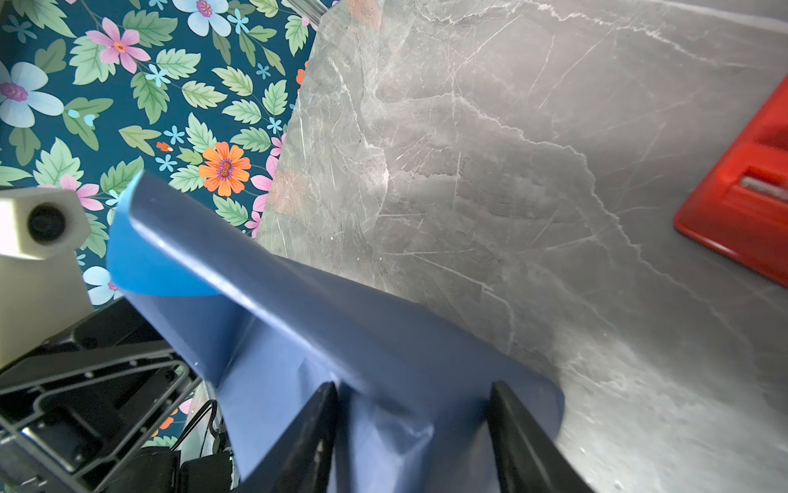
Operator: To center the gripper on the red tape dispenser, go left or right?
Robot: right
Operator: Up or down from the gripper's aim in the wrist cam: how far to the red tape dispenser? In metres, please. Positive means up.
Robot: 0.051
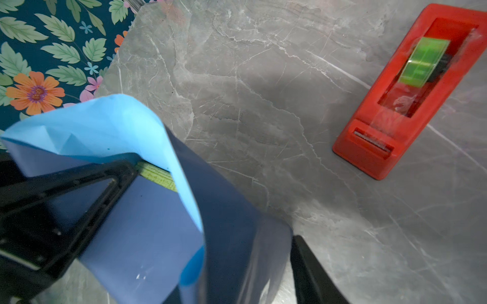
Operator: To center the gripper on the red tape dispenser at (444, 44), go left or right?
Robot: right
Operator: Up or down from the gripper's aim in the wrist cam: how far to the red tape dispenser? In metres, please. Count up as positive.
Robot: 0.096
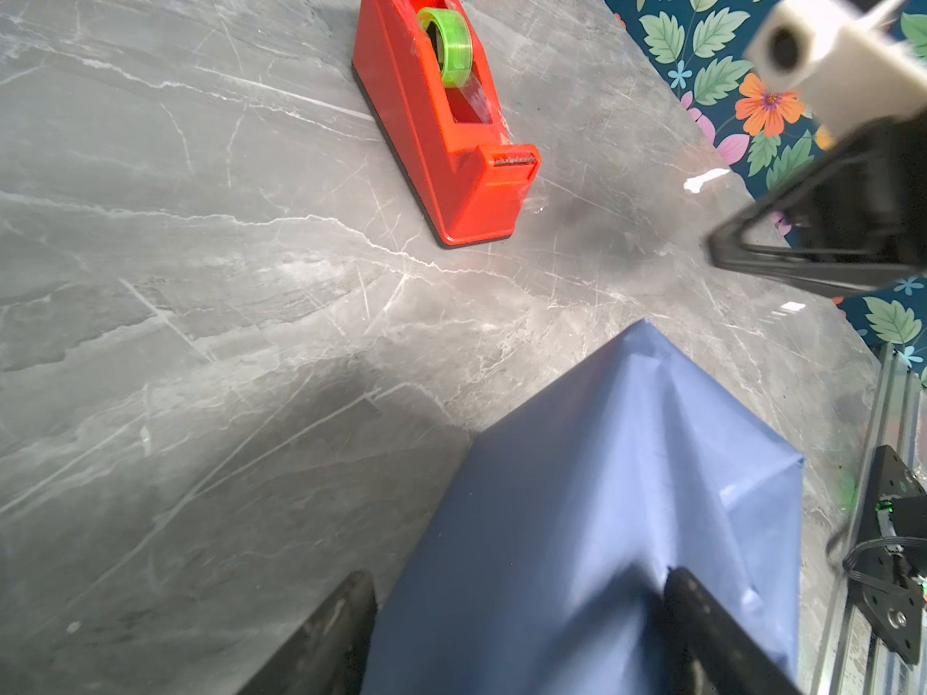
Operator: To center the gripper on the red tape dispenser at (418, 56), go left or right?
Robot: left
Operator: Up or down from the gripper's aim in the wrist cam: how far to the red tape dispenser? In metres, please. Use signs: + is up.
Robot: 0.132
